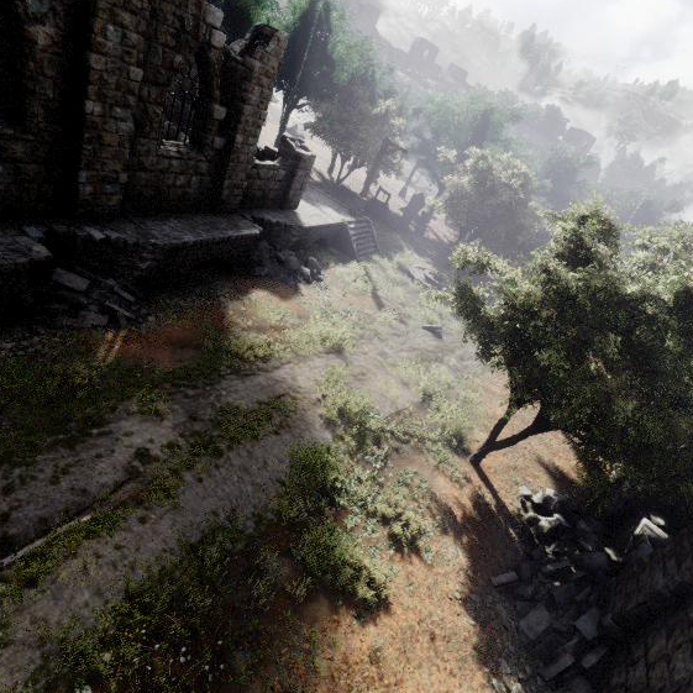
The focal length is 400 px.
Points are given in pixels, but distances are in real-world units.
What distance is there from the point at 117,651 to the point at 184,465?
114 inches

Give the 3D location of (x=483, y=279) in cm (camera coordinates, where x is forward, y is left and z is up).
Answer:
(3374, -1197, 588)

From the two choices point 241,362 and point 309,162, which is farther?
point 309,162

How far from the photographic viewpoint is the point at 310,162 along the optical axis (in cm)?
1868

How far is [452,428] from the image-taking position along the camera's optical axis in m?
12.7

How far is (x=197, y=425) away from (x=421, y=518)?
549 centimetres

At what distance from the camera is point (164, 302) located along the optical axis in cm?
1183

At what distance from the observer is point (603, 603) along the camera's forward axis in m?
8.49

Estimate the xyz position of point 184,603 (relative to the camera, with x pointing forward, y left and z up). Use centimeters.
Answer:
(605, 235, -374)

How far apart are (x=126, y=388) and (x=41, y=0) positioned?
7838 mm

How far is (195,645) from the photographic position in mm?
5714

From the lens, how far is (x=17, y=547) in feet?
18.8

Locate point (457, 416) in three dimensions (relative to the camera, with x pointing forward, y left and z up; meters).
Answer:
(12.65, -3.58, -2.22)

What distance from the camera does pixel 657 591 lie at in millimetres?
7159

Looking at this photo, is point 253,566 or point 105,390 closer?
point 253,566

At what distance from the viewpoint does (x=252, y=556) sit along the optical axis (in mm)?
7004

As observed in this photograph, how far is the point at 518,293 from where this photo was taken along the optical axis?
27.6ft

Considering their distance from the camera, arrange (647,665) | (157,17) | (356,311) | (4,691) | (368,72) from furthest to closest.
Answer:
1. (368,72)
2. (356,311)
3. (157,17)
4. (647,665)
5. (4,691)

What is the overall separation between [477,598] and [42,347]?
1049cm

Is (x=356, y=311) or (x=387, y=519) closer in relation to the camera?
(x=387, y=519)

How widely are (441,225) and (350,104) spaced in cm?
1974

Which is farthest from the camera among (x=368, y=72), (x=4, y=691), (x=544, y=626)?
(x=368, y=72)

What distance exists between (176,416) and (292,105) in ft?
112
